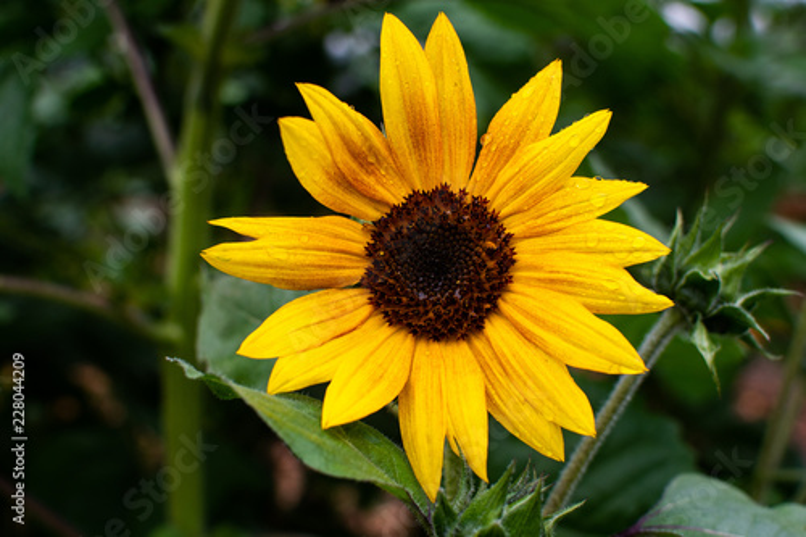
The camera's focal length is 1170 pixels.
1. Which is nearest the camera out of the green leaf at pixel x=337, y=444 and the flower disc florets at pixel x=439, y=263?
the green leaf
2. What's your best estimate of how long the yellow petal at pixel x=410, y=105 is?
4.5 centimetres
3. For my lab report, what is the width of the yellow petal at pixel x=410, y=105?
1.3 centimetres
4. Taking depth into account, what's the distance between the yellow petal at pixel x=410, y=105 and the sunflower stem at pixel x=611, y=412?
9.4 centimetres
5. With the gripper opened to 8 centimetres, will the flower disc florets at pixel x=439, y=263 fit between the fingers?
yep
6. What's the sunflower stem at pixel x=611, y=412's width?
0.5 centimetres
7. How much distance separates the camera from the yellow petal at pixel x=410, y=105?
29.5 centimetres
